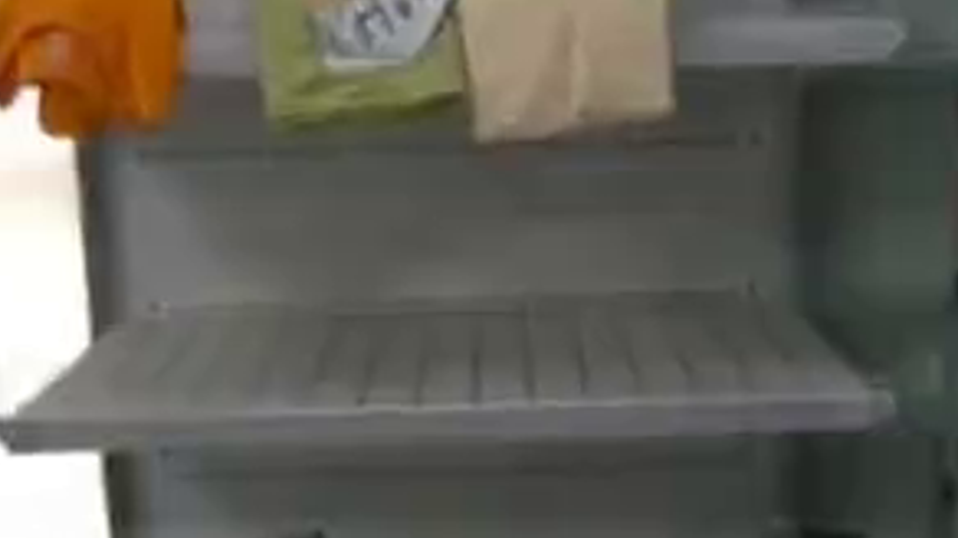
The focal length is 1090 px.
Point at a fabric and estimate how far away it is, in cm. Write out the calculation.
Location: (565, 44)
Endpoints: (468, 57), (667, 37)
Size in pixels = √((667 − 468)² + (57 − 37)²) = 200 px
Physical size ≈ 18.6 cm
Distance from the camera = focal length × physical size / size in pixels = 1090 × 18.6 / 200 = 101.4 cm
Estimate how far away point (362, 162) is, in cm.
140.3
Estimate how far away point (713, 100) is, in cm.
138.8
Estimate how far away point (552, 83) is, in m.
1.012
